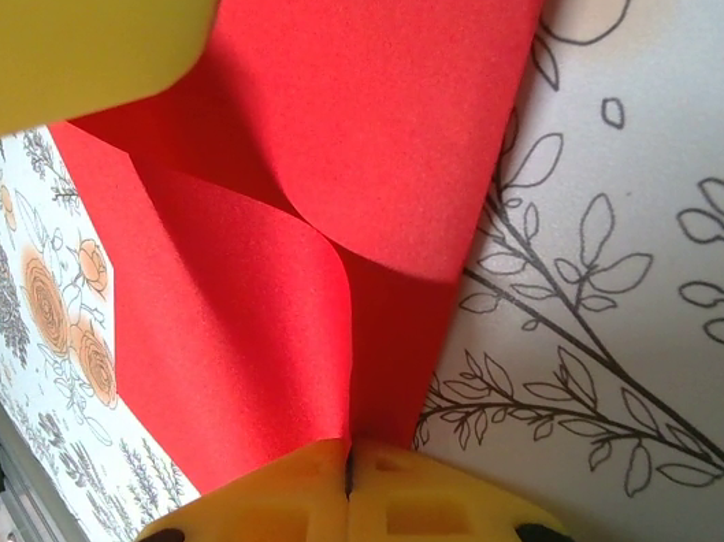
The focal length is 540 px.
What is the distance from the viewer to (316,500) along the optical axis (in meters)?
0.070

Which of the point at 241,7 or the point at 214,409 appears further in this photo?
the point at 214,409

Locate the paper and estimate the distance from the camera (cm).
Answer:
[352, 97], 7.2 cm

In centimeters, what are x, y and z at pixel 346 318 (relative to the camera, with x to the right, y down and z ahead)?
(-0.2, 0.7, 8.4)

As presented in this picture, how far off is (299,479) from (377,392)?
0.058ft

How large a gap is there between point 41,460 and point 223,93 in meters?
0.256

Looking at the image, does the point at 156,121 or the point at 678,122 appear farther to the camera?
the point at 156,121

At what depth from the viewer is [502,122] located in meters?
0.061

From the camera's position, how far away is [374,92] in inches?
2.74

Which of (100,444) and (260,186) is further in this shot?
(100,444)

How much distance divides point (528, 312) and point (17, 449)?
1.078 feet

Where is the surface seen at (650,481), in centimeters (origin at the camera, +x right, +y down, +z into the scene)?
(3.3, 2.4, 6.2)

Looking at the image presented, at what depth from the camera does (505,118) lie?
6.1 cm

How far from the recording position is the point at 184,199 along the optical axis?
4.03 inches

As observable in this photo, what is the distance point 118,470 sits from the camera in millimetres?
186

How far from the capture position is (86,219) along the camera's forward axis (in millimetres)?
149

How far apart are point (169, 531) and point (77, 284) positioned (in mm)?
127

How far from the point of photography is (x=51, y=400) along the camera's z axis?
222 mm
